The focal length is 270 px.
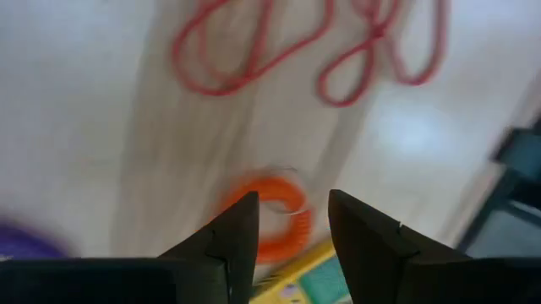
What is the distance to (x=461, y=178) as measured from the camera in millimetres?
182

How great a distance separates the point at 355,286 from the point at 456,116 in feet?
0.431

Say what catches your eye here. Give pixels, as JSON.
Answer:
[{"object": "orange rubber-band coil", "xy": [270, 220]}]

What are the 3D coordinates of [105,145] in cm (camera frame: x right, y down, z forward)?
(-6.7, -0.4, 10.9)

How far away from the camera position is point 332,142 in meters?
0.141

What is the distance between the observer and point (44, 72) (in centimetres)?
9.5

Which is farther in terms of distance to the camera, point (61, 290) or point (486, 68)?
point (486, 68)

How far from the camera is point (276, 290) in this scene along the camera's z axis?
15.5 cm

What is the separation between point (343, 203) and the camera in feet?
0.299

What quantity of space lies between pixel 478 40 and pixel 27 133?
8.40 inches

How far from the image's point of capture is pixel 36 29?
0.090 meters

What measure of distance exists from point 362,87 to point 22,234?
0.163m

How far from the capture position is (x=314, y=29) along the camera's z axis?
0.385ft

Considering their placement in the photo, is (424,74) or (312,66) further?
(424,74)

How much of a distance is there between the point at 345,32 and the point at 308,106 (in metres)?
0.036

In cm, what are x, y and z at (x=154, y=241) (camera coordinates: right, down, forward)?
(-5.7, 4.2, 13.1)

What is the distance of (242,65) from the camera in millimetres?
114
